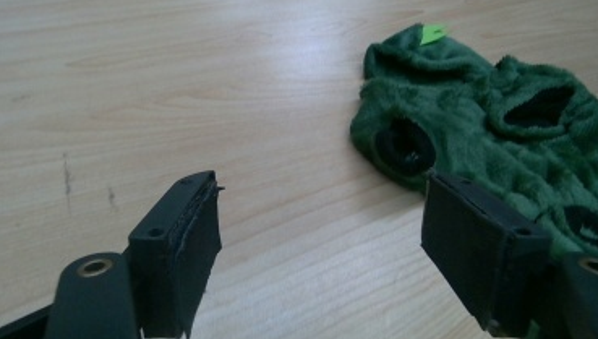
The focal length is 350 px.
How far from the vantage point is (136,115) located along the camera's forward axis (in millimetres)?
222

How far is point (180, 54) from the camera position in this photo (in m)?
0.263

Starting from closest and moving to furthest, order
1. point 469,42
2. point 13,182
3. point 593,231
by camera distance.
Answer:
point 13,182 < point 593,231 < point 469,42

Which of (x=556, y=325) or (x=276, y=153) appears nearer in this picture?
(x=556, y=325)

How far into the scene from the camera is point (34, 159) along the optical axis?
19.1cm

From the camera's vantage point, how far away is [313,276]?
18.1 cm

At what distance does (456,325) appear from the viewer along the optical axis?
18.0cm

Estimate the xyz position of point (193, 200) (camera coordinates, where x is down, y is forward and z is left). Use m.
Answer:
(0.007, 0.083, 0.025)

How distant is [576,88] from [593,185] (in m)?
0.068

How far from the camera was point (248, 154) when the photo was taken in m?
0.219

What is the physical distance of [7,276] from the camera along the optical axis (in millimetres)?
154

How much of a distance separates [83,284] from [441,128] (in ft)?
0.697

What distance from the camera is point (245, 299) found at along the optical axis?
168mm

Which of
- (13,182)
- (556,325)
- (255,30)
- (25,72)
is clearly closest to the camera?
(556,325)

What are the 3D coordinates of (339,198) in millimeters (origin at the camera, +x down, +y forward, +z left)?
(18, 212, -24)

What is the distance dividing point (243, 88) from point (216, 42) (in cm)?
5.6

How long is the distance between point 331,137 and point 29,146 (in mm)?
184

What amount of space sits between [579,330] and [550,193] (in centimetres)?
18.2

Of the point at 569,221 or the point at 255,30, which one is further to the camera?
the point at 255,30

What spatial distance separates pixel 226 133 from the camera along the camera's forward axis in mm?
226

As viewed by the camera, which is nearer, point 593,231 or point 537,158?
point 593,231

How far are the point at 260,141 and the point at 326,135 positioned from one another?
0.046 meters

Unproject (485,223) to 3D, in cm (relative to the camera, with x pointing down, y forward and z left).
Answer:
(1.1, 7.5, -3.9)
